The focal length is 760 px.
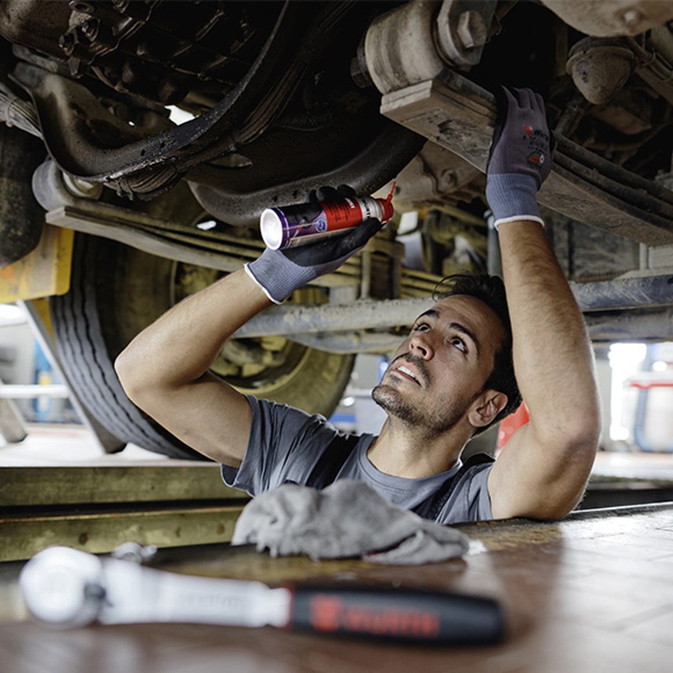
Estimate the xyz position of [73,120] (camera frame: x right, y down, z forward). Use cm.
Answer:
(-69, -57, 200)

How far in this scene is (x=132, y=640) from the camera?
70 cm

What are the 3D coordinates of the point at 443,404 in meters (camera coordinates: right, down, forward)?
(0.24, 0.15, 1.73)

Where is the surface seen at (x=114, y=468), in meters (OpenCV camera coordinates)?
(-0.83, 0.49, 2.85)

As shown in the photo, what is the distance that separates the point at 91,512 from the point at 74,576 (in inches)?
85.2

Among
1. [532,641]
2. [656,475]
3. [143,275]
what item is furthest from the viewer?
[656,475]

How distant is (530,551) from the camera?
1139 mm

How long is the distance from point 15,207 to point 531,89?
5.29 feet

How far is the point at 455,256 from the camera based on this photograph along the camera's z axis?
380 centimetres

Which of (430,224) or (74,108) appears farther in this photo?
(430,224)

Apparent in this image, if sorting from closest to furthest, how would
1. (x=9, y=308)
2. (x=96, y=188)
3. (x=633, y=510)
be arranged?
(x=633, y=510), (x=96, y=188), (x=9, y=308)

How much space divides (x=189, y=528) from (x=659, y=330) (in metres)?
1.85

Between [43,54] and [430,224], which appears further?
[430,224]

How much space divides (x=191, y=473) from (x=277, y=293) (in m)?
1.55

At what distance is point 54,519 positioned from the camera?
2.58m

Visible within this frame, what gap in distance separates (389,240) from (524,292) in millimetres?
1706

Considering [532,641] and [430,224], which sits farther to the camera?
[430,224]

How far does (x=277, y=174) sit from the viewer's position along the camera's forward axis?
204 cm

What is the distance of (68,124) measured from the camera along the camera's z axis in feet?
6.56

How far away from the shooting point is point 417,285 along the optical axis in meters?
3.37

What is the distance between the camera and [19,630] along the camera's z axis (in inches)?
28.2

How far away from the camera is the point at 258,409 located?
181cm

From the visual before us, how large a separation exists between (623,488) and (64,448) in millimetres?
3029
